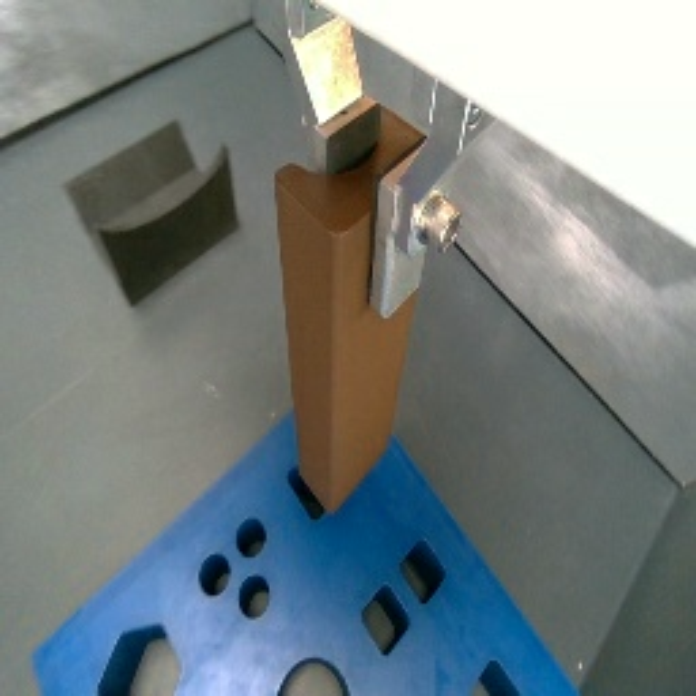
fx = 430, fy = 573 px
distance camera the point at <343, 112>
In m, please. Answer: 0.134
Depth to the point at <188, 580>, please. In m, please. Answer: 0.255
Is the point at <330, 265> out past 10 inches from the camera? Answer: no
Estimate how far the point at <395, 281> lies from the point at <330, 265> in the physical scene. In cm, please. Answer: 2.3
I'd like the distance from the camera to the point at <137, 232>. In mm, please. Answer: 349
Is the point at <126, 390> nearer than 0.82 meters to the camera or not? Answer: yes
